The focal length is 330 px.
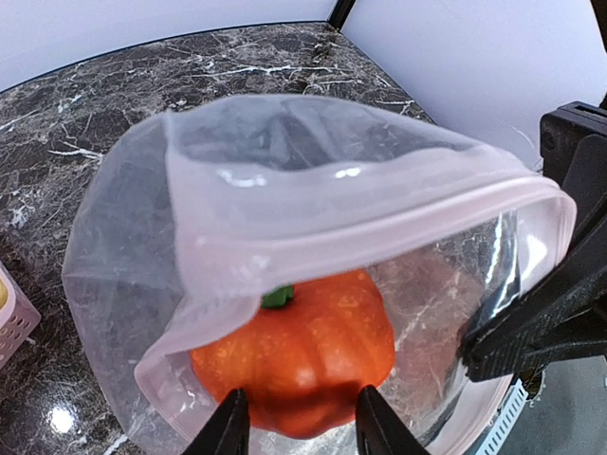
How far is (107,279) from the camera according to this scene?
280 millimetres

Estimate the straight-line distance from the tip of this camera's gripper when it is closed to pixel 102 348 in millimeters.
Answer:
247

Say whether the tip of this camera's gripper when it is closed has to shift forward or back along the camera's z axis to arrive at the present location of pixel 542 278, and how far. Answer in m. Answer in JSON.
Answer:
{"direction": "back", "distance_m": 0.030}

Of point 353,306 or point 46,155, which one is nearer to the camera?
point 353,306

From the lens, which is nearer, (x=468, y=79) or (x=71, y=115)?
(x=71, y=115)

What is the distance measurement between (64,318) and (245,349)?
0.265 m

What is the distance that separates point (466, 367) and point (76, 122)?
0.465 m

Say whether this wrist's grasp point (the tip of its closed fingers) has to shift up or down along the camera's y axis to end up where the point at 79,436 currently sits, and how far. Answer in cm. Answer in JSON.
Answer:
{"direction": "down", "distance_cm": 13.2}

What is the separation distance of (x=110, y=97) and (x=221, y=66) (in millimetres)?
185

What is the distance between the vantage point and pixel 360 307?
0.098m

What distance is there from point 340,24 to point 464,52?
0.334 m

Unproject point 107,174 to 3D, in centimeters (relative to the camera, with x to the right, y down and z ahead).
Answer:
(-21.4, -6.1, 32.5)

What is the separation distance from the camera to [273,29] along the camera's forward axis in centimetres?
58.1

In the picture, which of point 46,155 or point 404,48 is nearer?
point 46,155

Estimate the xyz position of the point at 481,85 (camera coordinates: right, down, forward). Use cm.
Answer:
(37.8, -29.1, 54.4)

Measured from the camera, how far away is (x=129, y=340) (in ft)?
0.863

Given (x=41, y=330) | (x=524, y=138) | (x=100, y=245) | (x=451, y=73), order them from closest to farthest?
(x=41, y=330) < (x=100, y=245) < (x=524, y=138) < (x=451, y=73)

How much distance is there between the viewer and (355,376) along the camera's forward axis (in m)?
0.087

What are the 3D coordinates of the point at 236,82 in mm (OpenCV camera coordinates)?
(-92, -227, 468)

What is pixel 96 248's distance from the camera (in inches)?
11.39

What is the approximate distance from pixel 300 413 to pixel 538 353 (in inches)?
2.77

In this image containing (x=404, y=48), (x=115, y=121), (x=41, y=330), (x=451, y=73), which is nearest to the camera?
(x=41, y=330)

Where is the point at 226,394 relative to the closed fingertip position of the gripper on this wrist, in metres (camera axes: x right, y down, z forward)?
(-0.025, -0.001, 0.001)

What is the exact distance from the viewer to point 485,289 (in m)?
0.068

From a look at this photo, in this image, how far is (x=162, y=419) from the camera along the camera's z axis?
24.1 cm

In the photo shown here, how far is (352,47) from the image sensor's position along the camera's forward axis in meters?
0.646

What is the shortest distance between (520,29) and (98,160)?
0.727 meters
